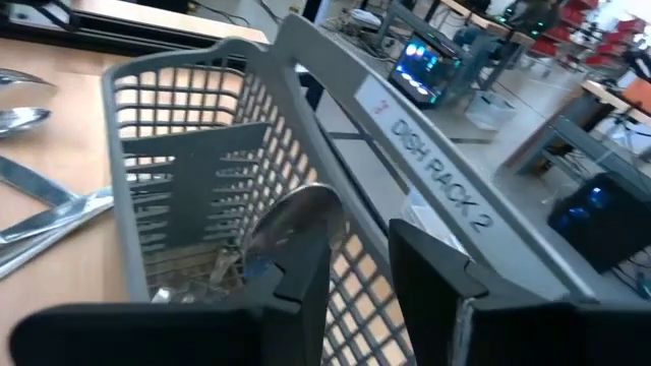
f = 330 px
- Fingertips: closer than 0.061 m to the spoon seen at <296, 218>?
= yep
